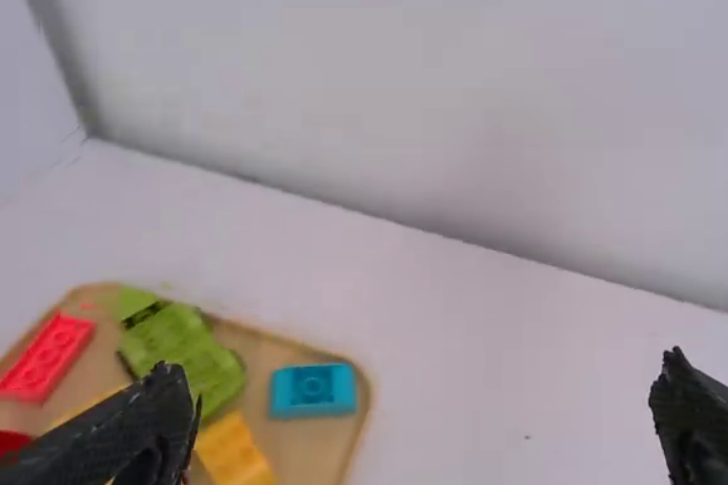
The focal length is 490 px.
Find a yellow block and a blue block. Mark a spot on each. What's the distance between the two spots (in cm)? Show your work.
Yellow block: pixel (235, 460), depth ≈ 31.3 cm
Blue block: pixel (312, 388), depth ≈ 35.5 cm
Gap across the image ≈ 5.2 cm
Depth gap = 35.5 − 31.3 = 4.2 cm
Straight-line distance = √(gap across the image² + depth gap²) = √(5.2² + 4.2²) = 6.7 cm
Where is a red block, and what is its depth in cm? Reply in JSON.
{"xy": [49, 357], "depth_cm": 36.1}
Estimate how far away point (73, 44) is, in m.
0.498
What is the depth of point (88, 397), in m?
0.351
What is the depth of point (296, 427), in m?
0.353
